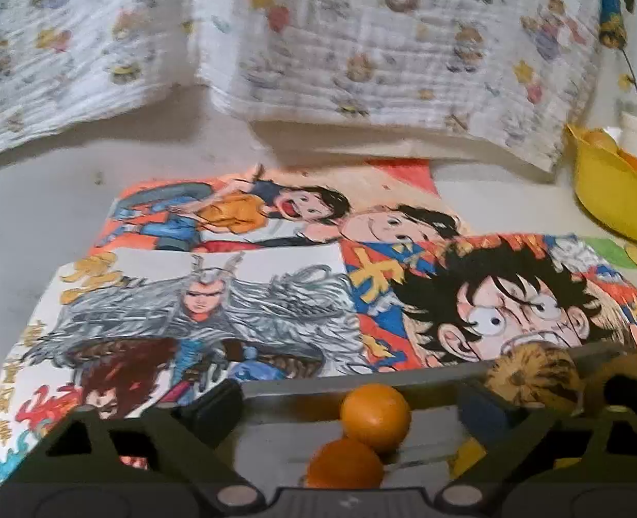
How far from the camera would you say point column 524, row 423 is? Seen from the camera, point column 524, row 423 lies at a depth of 7.9 cm.
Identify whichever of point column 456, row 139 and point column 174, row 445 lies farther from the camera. In terms of distance to the camera, between point column 456, row 139 and point column 174, row 445 the larger belongs to point column 456, row 139.
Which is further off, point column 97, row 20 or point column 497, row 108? In this photo, of point column 97, row 20 and point column 497, row 108, the more distant one is point column 497, row 108.
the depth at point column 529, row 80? The depth of point column 529, row 80 is 36.4 cm.
